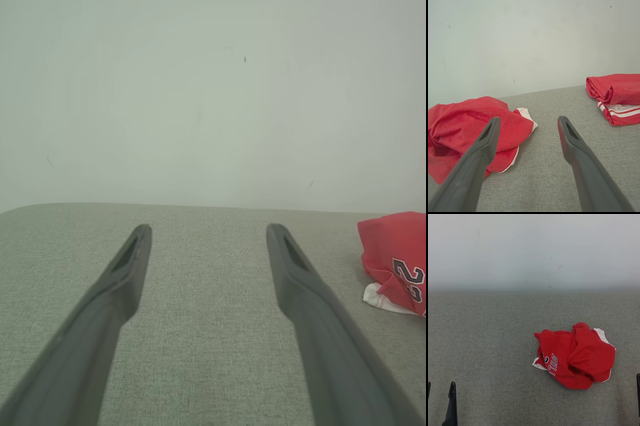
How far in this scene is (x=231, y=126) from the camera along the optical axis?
0.623m

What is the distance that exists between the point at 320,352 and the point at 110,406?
0.597 ft

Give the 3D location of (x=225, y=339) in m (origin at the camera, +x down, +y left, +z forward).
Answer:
(0.109, -0.011, 0.240)

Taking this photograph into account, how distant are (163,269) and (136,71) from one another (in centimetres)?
44.0

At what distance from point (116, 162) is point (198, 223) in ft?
1.031

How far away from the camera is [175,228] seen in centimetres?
40.5

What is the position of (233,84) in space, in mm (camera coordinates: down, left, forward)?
(-263, -42, 592)

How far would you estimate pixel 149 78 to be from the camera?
1.895 ft

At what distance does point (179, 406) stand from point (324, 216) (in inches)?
15.23

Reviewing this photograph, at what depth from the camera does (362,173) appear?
2.229 ft

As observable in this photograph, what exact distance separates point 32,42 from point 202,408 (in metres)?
0.673

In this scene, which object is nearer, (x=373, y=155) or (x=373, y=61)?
(x=373, y=61)

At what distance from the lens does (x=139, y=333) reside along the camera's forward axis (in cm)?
24.0

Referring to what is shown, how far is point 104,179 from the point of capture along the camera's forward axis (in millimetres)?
648

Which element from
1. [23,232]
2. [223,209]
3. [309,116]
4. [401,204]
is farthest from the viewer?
[401,204]

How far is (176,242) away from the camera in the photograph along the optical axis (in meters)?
0.370

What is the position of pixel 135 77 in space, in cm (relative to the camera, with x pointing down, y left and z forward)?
(-27.1, 15.6, 57.6)

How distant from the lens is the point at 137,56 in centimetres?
56.2

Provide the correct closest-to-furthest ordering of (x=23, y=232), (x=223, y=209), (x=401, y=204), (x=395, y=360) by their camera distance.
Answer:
(x=395, y=360), (x=23, y=232), (x=223, y=209), (x=401, y=204)

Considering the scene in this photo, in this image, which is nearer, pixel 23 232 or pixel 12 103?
pixel 23 232

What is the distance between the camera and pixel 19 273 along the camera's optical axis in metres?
0.304

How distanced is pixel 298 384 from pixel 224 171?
0.505 meters

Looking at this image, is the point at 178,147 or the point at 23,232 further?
the point at 178,147
